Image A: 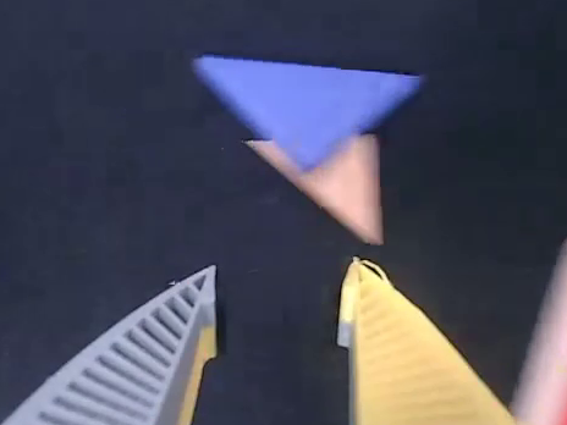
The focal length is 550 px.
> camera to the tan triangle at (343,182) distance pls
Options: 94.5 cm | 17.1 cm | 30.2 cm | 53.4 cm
17.1 cm
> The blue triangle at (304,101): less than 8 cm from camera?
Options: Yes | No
No
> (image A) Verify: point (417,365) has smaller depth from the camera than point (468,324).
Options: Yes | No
Yes
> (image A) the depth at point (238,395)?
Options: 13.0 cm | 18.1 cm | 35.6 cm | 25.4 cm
18.1 cm
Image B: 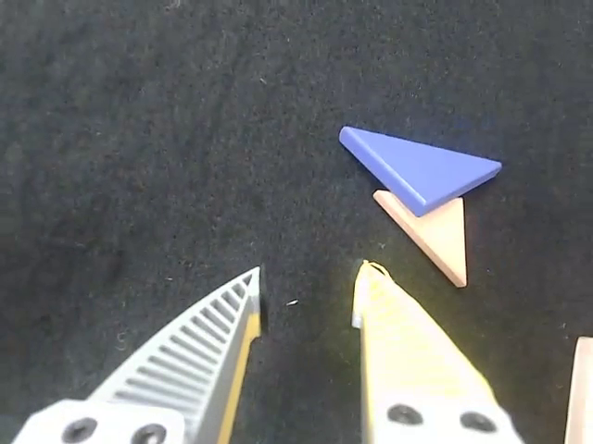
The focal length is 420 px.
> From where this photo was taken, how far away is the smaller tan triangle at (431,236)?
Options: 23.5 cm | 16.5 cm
16.5 cm
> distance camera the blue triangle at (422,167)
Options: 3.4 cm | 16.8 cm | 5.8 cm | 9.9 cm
16.8 cm
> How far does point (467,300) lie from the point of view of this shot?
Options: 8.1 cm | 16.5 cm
16.5 cm
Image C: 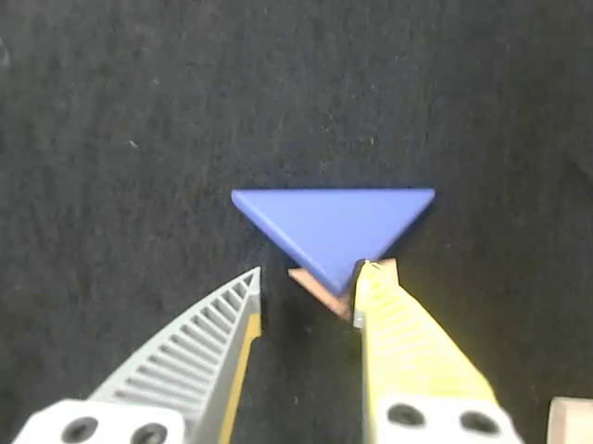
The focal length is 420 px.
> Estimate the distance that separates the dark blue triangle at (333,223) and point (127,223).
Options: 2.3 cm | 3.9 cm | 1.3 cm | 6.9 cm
6.9 cm
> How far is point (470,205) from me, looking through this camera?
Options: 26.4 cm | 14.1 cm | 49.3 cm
14.1 cm
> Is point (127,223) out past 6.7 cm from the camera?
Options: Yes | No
Yes
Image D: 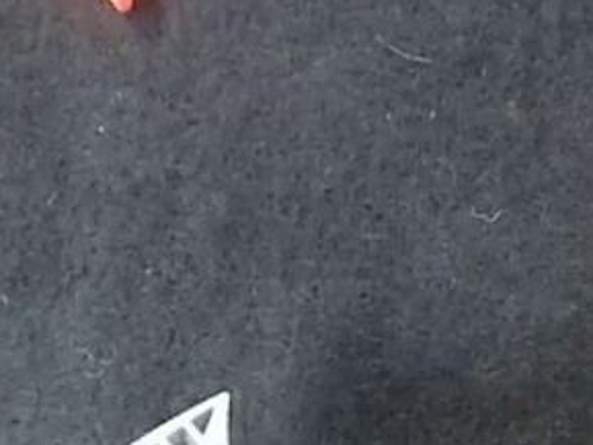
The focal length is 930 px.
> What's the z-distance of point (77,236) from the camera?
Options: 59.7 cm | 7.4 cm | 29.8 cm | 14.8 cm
14.8 cm
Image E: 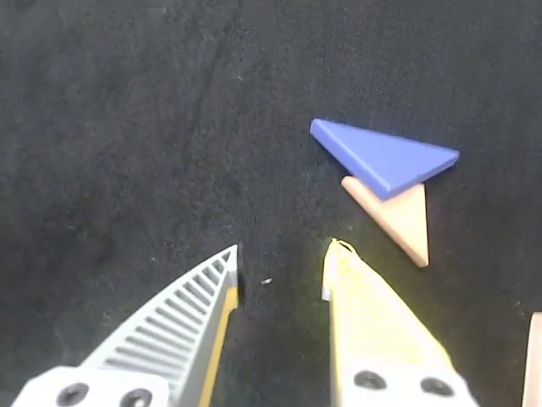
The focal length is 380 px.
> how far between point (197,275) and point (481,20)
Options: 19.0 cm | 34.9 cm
19.0 cm
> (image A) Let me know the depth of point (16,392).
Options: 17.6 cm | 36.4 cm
17.6 cm
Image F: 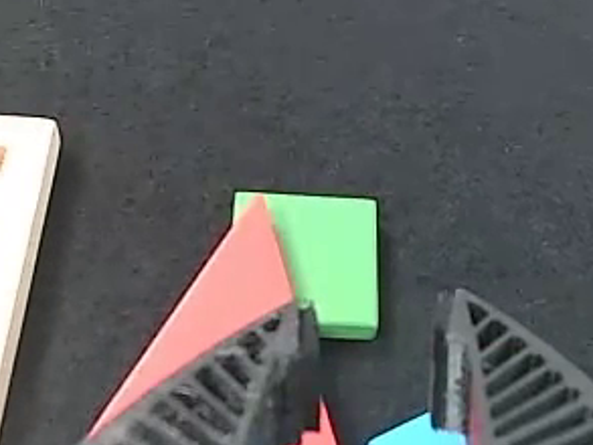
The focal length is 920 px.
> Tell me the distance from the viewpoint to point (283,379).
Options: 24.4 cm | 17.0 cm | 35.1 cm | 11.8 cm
11.8 cm
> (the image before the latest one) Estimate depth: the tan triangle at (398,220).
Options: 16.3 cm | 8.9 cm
16.3 cm
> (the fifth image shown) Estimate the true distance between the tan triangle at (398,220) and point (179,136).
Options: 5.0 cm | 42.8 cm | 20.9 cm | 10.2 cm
10.2 cm
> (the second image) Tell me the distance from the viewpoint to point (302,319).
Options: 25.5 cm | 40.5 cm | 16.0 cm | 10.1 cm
16.0 cm
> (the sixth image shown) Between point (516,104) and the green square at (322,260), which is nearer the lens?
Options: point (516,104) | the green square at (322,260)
the green square at (322,260)
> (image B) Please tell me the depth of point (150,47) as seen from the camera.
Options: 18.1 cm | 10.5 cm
18.1 cm
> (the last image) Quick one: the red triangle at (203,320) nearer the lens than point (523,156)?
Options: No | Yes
Yes
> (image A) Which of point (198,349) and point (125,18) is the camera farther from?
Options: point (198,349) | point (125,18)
point (125,18)
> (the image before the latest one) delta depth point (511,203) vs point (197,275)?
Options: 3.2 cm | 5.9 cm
5.9 cm
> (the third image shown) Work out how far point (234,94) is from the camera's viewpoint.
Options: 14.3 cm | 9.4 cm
14.3 cm
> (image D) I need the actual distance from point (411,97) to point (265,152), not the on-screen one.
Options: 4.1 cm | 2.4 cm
2.4 cm
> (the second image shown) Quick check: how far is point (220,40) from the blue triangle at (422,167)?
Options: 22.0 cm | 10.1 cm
10.1 cm
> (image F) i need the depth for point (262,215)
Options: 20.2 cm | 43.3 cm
20.2 cm
